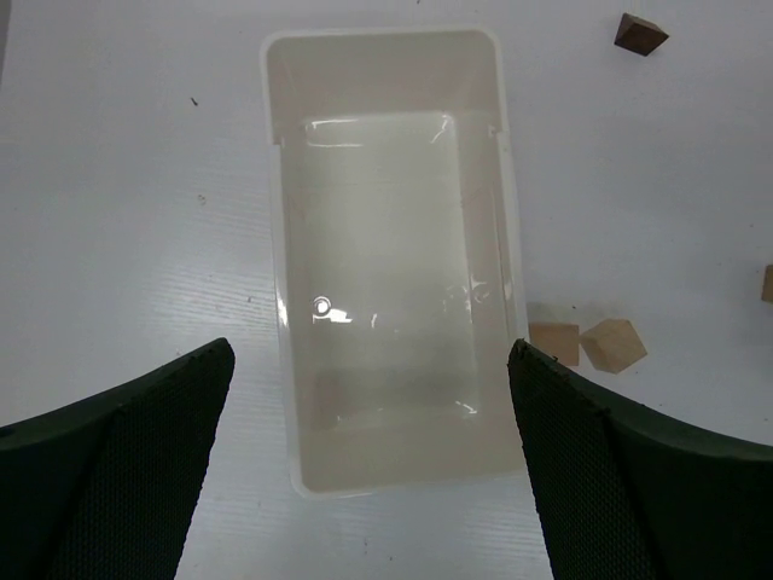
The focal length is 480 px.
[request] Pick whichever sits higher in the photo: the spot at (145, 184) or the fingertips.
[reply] the spot at (145, 184)
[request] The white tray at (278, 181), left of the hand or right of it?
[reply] left
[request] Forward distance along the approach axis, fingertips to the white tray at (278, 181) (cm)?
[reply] 13.6 cm
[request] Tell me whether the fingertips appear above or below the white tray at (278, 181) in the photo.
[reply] below
